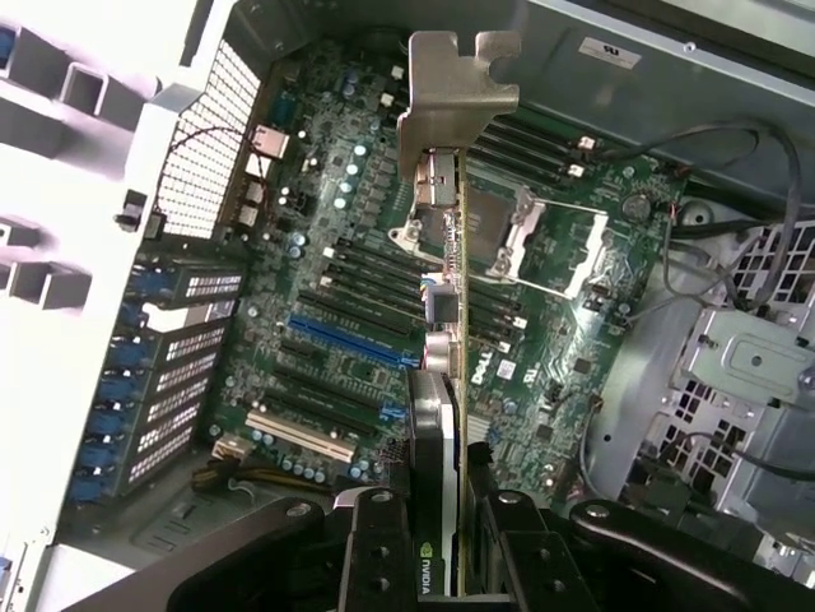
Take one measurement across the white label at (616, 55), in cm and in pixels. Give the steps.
True size ≈ 3.1 cm
Edges: (581, 43), (637, 63)
Size in the image = √((637 - 581)² + (63 - 43)²) = 59 px
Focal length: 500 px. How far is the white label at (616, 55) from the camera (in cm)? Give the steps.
Distance = focal length · true size / size in the image = 500 · 3.1 / 59 = 26.3 cm
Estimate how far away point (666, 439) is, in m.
0.387
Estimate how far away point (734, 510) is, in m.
0.307
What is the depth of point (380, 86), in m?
0.367
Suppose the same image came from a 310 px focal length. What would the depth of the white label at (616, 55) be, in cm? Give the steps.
Distance = focal length · true size / size in the image = 310 · 3.1 / 59 = 16.3 cm
